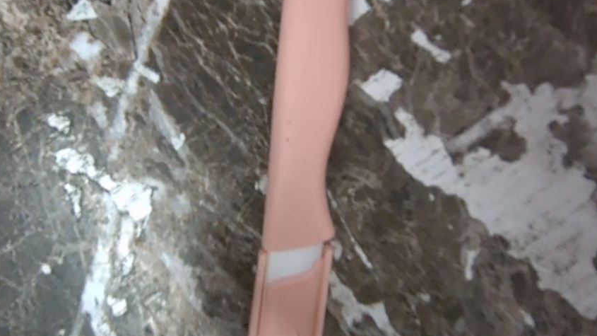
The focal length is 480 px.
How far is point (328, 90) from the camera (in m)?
0.12
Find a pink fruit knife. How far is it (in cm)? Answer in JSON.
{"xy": [288, 289], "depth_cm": 12.4}
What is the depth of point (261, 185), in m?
0.13
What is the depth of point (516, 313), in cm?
12.7
